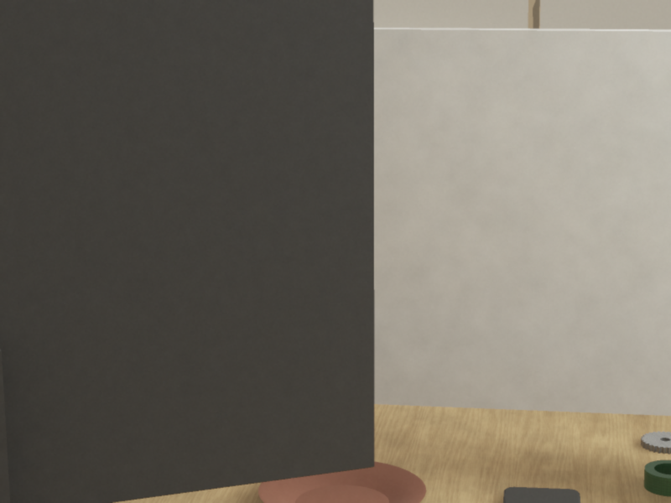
> What is the range offset of the point at (543, 119) behind the point at (541, 497)? Measure in meters.
0.48
> Measure the point at (665, 401) to the point at (298, 487), straight line. Measure in meters.
0.69
> Relative to the camera, is the point at (298, 487) farther off than the point at (149, 263)? Write 1 for yes and 0 for no.
1
> Estimate how far from the lens the point at (665, 401) is. Measure in meters.
2.10
> Estimate depth: the point at (84, 34). Measure in meters.
1.10
> The point at (184, 309) — depth? Measure in meters.
1.17
